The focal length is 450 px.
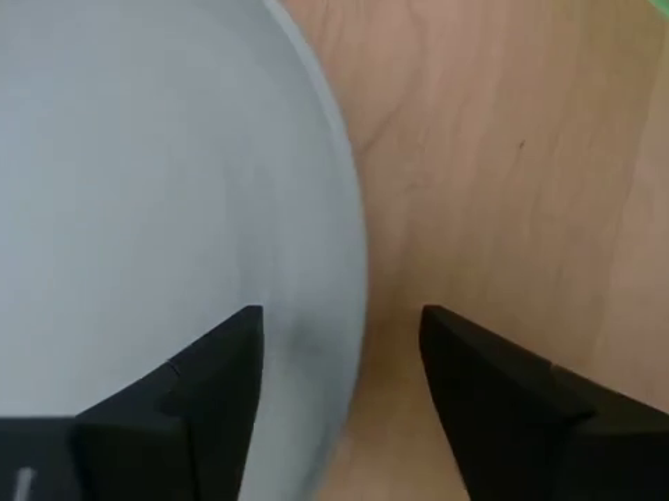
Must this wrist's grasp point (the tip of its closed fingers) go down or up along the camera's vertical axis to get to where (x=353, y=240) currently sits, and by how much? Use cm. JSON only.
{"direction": "up", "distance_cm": 2.3}

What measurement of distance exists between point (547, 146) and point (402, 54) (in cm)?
4.1

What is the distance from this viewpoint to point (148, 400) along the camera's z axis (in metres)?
0.061

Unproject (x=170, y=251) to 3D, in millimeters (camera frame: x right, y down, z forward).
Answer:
(-44, 0, 119)

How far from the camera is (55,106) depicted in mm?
128

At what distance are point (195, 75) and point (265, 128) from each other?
26mm

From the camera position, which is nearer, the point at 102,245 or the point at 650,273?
the point at 650,273

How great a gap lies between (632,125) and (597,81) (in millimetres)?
13

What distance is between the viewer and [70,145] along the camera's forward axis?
12.6 centimetres

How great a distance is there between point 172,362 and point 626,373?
94 mm

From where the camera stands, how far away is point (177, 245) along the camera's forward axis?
11.9cm

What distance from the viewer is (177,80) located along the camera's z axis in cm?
12.1

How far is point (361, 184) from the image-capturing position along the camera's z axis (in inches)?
4.45

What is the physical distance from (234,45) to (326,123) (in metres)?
0.033

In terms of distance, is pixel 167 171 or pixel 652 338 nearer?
pixel 652 338

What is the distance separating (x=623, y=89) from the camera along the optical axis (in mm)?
106

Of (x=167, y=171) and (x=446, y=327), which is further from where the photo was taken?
(x=167, y=171)

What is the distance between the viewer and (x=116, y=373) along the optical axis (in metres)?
0.119

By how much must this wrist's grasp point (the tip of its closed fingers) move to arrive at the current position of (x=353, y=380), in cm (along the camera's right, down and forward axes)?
(0.2, 1.1, -0.2)

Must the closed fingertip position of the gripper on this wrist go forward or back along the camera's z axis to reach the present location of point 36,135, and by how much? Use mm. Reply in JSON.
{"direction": "forward", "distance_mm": 18}

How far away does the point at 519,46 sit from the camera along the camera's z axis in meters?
0.110

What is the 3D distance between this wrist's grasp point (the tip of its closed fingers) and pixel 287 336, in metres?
0.014

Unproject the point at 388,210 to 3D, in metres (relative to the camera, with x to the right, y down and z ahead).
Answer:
(0.013, -0.010, 0.111)

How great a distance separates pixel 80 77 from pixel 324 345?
0.343 ft

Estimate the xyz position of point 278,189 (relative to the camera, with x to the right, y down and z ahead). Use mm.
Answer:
(-14, -15, 114)
